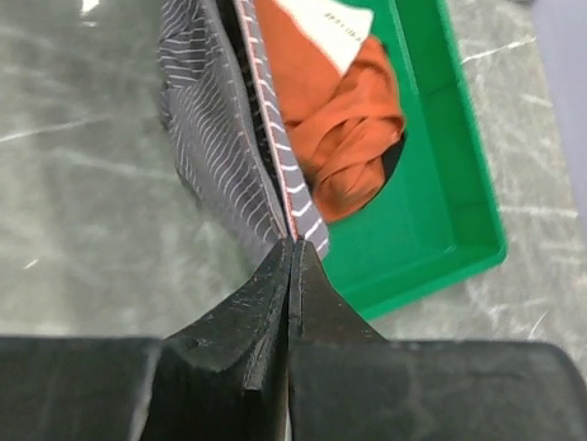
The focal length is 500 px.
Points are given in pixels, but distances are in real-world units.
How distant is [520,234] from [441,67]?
0.234 m

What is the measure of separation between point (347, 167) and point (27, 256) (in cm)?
25.6

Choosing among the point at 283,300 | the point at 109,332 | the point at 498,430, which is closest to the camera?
the point at 498,430

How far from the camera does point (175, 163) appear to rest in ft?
1.352

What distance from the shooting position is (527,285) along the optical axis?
1.949 ft

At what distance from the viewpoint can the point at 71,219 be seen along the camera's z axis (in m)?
0.377

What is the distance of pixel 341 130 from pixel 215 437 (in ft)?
1.335

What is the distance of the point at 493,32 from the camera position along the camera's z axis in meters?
0.606

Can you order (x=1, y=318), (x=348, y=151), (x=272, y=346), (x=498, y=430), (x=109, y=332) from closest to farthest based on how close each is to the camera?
1. (x=498, y=430)
2. (x=272, y=346)
3. (x=1, y=318)
4. (x=109, y=332)
5. (x=348, y=151)

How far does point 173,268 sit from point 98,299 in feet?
0.195

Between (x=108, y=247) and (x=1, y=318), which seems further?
(x=108, y=247)

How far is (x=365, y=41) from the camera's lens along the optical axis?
0.459m

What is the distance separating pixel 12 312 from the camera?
14.01 inches

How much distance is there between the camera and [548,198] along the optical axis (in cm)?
62.5

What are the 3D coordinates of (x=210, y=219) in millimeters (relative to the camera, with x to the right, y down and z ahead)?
(-70, -2, 424)

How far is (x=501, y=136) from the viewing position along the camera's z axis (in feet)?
1.951

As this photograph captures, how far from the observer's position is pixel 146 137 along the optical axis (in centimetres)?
40.5

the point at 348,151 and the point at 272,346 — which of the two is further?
the point at 348,151

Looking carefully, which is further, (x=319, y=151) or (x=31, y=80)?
(x=319, y=151)

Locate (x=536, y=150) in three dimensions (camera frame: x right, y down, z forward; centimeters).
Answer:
(31.2, -8.9, 62.3)

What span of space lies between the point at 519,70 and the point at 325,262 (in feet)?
1.254

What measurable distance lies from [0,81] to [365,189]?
0.976 ft

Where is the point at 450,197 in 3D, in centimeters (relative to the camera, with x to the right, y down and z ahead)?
(16.9, -2.5, 53.2)
